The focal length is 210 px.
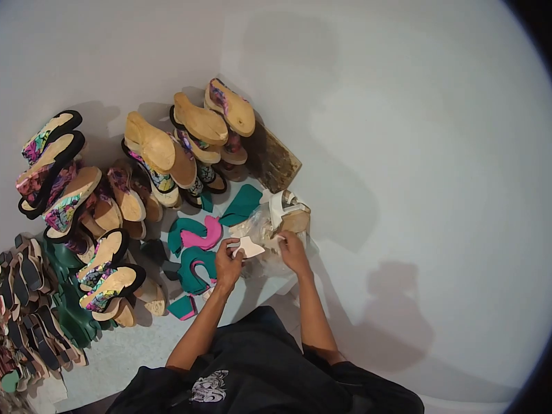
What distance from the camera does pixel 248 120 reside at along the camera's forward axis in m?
0.56

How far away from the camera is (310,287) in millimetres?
504

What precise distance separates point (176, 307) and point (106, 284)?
0.27 m

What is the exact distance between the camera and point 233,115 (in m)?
0.55

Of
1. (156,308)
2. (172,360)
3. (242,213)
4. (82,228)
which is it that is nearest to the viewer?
(172,360)

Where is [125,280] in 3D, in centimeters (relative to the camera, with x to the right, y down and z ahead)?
(-35.7, 18.0, 39.8)

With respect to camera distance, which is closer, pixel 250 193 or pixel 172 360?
pixel 172 360

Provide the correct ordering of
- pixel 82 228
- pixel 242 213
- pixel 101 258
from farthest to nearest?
pixel 242 213 → pixel 82 228 → pixel 101 258

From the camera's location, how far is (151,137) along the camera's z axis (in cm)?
44.1

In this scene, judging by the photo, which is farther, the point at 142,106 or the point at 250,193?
the point at 250,193

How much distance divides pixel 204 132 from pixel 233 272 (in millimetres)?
351

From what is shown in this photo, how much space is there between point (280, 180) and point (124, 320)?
0.70m

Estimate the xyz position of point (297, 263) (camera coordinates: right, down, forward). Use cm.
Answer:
(5.6, 14.2, 52.8)

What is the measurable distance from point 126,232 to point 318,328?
1.802ft

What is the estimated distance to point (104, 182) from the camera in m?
0.50

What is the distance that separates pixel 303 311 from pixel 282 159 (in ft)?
1.47

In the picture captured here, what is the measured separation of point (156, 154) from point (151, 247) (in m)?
0.37

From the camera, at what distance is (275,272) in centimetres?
65.0

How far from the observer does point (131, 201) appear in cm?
49.0

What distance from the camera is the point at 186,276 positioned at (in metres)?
0.62

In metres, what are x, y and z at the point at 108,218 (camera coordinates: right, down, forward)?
(-0.456, 0.032, 0.449)

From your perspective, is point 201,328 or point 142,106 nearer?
point 201,328

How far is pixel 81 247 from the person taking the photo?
43.4 cm
